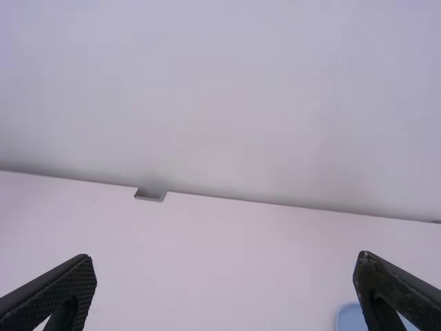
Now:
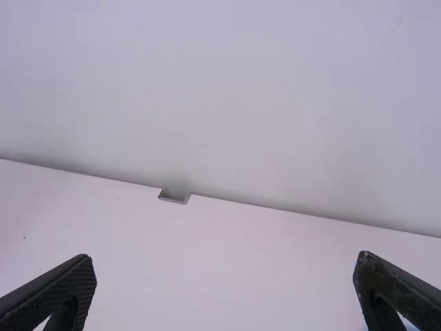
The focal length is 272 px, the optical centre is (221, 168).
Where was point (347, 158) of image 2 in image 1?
[318, 148]
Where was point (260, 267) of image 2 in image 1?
[237, 260]
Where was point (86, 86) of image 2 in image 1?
[54, 88]
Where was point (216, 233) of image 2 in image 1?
[194, 229]
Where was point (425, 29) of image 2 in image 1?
[380, 18]
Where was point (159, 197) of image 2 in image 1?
[135, 196]
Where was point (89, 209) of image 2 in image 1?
[65, 212]
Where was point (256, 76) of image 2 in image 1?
[223, 70]
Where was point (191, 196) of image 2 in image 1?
[168, 193]
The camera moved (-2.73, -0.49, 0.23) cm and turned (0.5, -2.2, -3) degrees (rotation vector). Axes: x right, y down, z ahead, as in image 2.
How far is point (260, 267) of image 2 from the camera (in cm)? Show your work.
In image 1: (237, 260)
Lens distortion: small
With the camera's turn undone = (237, 260) rotated by (-0.5, 2.2, 3) degrees = (243, 264)
Shift in x = 243 − 260 = -17 px
Pixels from centre = 243 − 221 = 22 px
Depth = (focal length × move right − pixels from centre × move ahead) ÷ shift = (272 × (-2.73) − 22 × 0.23) ÷ (-17) = (-742.56 − 5.06) ÷ (-17) = -747.62 ÷ (-17) = 44.0 cm
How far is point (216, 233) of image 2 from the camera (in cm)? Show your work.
In image 1: (194, 229)
Lens distortion: small
With the camera's turn undone = (194, 229) rotated by (-0.5, 2.2, 3) degrees = (201, 230)
Shift in x = 201 − 216 = -15 px
Pixels from centre = 201 − 221 = -20 px
Depth = (focal length × move right − pixels from centre × move ahead) ÷ shift = (272 × (-2.73) − (-20) × 0.23) ÷ (-15) = (-742.56 − (-4.6)) ÷ (-15) = -737.96 ÷ (-15) = 49.2 cm
